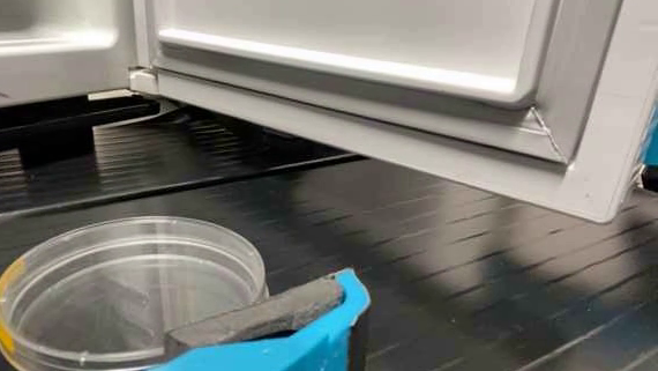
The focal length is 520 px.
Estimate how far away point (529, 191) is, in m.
0.216
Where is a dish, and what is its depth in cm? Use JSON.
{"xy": [127, 297], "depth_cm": 20.7}
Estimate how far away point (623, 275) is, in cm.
24.4
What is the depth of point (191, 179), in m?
0.343
